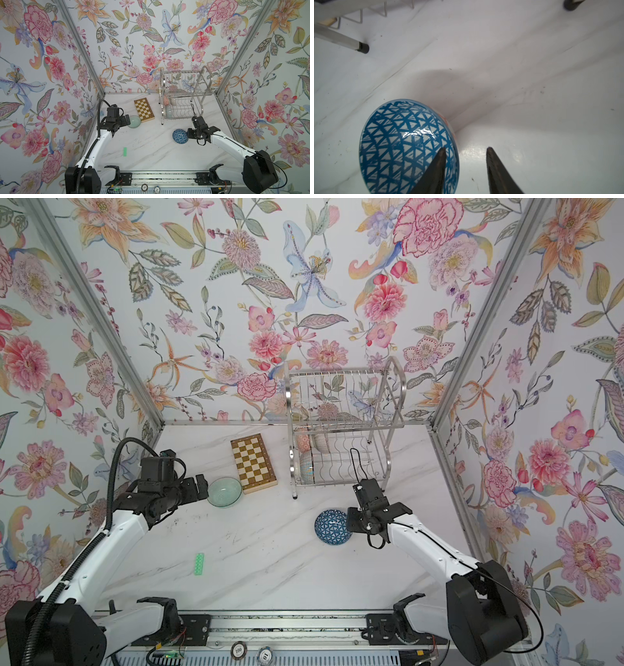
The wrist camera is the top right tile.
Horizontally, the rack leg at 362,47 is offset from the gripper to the left.
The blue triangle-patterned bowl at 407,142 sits 15.5 cm from the camera.
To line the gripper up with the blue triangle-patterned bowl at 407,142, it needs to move 8.0 cm left.
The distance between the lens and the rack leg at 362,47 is 17.5 cm.
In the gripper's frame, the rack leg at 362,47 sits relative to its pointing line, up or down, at 6.8 cm up.
